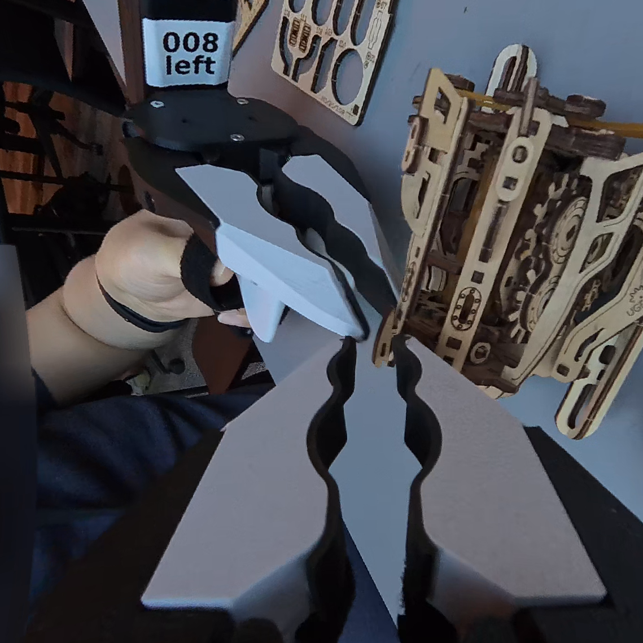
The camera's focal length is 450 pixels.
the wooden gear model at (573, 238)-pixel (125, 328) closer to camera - The wooden gear model at (573, 238)
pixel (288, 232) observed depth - 17.2 cm
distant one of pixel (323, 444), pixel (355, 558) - Pixel (355, 558)
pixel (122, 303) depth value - 32.5 cm
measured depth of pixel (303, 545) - 6.8 cm
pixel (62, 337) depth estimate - 43.5 cm
